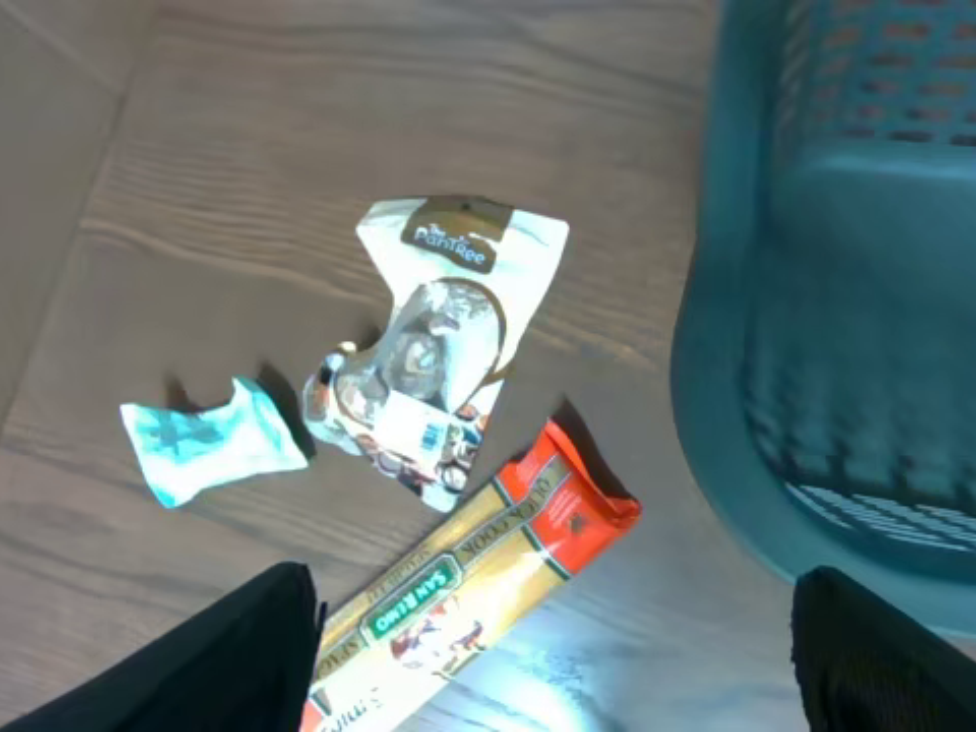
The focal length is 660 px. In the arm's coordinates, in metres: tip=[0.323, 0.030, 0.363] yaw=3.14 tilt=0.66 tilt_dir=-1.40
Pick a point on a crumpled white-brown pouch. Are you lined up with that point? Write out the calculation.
Crumpled white-brown pouch: pixel (440, 324)
Going straight down, the gripper lands at: (621, 516)
Gap right in the picture ≈ -0.130 m
Gap up in the picture ≈ 0.135 m
Picture right, in the arm's axes = (cos(yaw), sin(yaw)) = (cos(3.14), sin(3.14)) = (-1.000, 0.002)
Picture up, in the arm's axes = (-sin(yaw), cos(yaw)) = (-0.002, -1.000)
Move = gap right × picture right + gap up × picture up = -0.130 × (-1.000, 0.002) + 0.135 × (-0.002, -1.000) = (0.130, -0.135) m
Target = tip + move = (0.323, 0.030) + (0.130, -0.135) = (0.453, -0.105) m
Length of the move = √(0.130² + (-0.135)²) = 0.187 m
Lined up (within 0.02 m)? 0.187 ≥ 0.02, so no
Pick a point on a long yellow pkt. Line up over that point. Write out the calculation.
Long yellow pkt: pixel (489, 590)
Going straight down, the gripper lands at: (621, 516)
Gap right in the picture ≈ -0.086 m
Gap up in the picture ≈ -0.048 m
Picture right, in the arm's axes = (cos(yaw), sin(yaw)) = (cos(3.14), sin(3.14)) = (-1.000, 0.002)
Picture up, in the arm's axes = (-sin(yaw), cos(yaw)) = (-0.002, -1.000)
Move = gap right × picture right + gap up × picture up = -0.086 × (-1.000, 0.002) + (-0.048) × (-0.002, -1.000) = (0.086, 0.048) m
Target = tip + move = (0.323, 0.030) + (0.086, 0.048) = (0.409, 0.078) m
Length of the move = √(0.086² + 0.048²) = 0.098 m
Lined up to begin with (within 0.02 m)? 0.098 ≥ 0.02, so no
